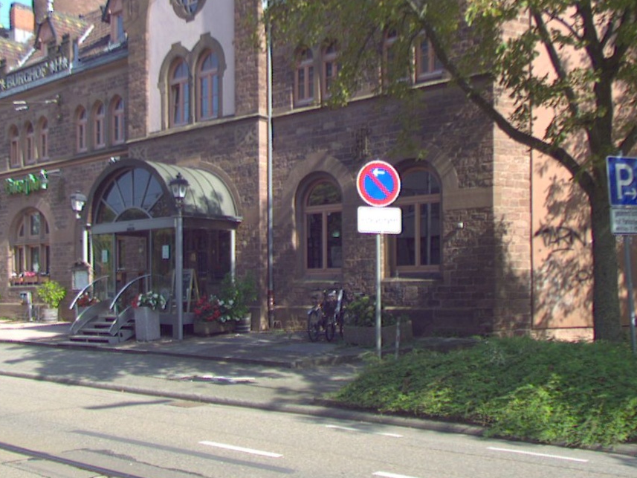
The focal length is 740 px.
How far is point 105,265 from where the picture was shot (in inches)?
740

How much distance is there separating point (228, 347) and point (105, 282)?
4.61 metres

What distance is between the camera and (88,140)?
23153 millimetres

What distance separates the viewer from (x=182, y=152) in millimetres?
19944

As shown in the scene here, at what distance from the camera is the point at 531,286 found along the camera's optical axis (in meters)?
15.5

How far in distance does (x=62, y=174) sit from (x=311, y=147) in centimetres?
1021

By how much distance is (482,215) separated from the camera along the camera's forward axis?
603 inches

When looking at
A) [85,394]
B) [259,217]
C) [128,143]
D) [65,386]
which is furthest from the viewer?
[128,143]

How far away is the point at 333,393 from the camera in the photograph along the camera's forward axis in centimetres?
1057

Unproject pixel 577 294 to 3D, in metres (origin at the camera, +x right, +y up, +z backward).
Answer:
(5.36, -1.15, -16.03)

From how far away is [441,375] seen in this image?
921 cm

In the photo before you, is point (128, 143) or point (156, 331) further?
point (128, 143)

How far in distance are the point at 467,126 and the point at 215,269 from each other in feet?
24.3

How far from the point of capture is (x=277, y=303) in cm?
1835

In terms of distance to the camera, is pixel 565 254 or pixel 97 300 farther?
pixel 97 300

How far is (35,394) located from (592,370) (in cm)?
805

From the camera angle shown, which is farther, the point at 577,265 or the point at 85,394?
the point at 577,265

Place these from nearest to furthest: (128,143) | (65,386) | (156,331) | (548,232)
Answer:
1. (65,386)
2. (548,232)
3. (156,331)
4. (128,143)

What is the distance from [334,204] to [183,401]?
36.0ft

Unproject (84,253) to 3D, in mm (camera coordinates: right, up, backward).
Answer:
(-6179, -376, -19098)

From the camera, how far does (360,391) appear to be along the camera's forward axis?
9.45 metres

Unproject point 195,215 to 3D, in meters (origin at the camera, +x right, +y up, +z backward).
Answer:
(-2.91, 0.53, -17.30)

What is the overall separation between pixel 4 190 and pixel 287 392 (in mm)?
18796
